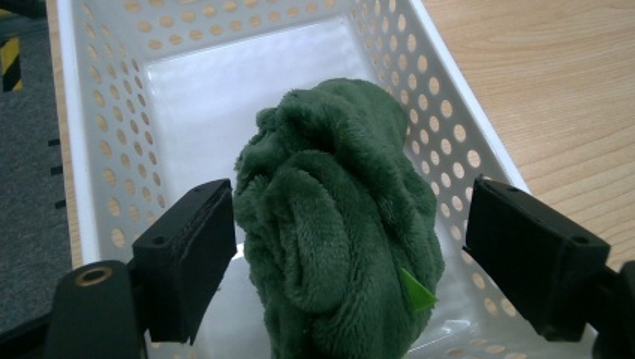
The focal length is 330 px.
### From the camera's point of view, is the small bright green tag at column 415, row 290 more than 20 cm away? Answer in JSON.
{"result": false}

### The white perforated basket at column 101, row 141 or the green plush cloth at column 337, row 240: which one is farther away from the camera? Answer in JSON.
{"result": "white perforated basket"}

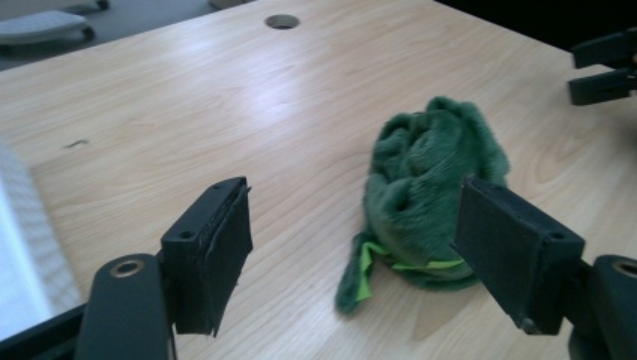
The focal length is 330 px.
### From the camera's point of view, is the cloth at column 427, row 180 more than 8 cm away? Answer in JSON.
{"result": true}

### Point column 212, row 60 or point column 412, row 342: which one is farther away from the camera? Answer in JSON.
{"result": "point column 212, row 60"}

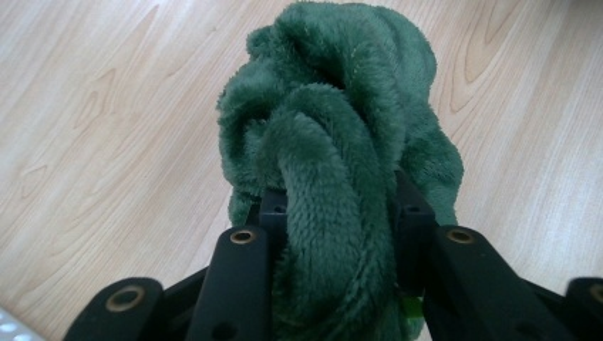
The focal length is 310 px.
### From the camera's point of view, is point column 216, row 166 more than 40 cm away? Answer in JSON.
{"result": false}

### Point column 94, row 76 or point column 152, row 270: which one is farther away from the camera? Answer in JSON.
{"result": "point column 94, row 76"}

